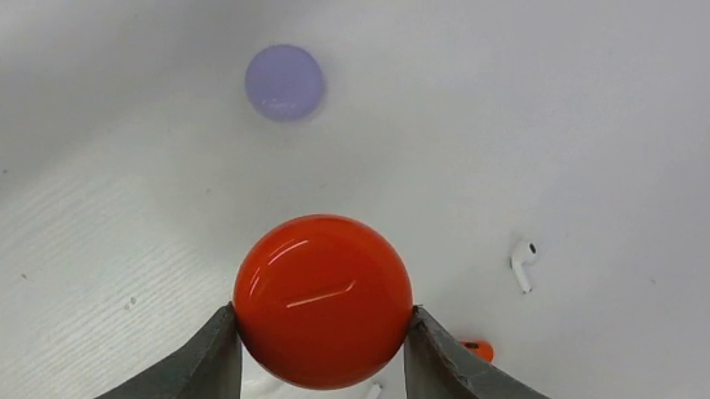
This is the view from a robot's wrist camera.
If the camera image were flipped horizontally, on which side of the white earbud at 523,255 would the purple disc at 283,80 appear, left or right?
Right.
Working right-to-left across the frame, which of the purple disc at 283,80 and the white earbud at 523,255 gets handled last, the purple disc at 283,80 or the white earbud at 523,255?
The purple disc.
